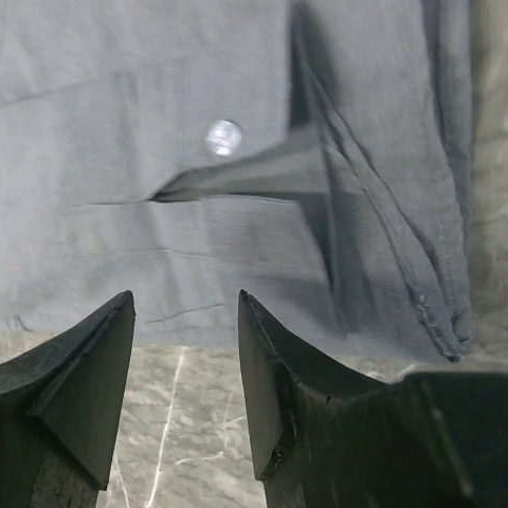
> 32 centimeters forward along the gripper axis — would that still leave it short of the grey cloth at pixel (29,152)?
no
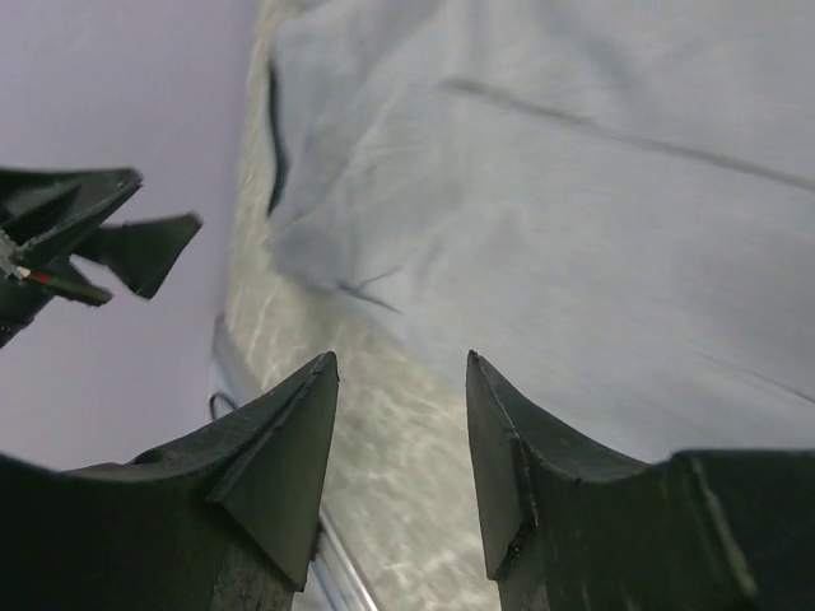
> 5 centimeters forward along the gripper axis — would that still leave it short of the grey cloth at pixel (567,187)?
yes
